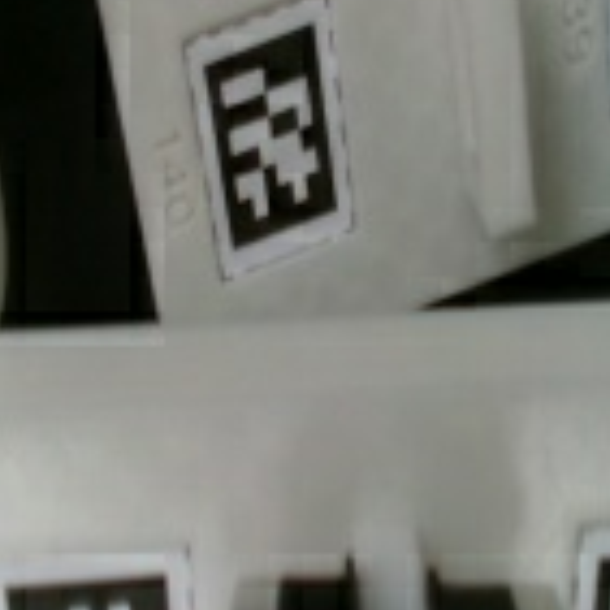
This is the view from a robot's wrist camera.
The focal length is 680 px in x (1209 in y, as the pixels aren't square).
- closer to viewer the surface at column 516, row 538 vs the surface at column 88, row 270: the surface at column 516, row 538
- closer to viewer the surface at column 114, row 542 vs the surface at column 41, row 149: the surface at column 114, row 542
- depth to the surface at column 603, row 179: 12 centimeters
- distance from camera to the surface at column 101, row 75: 13 centimeters
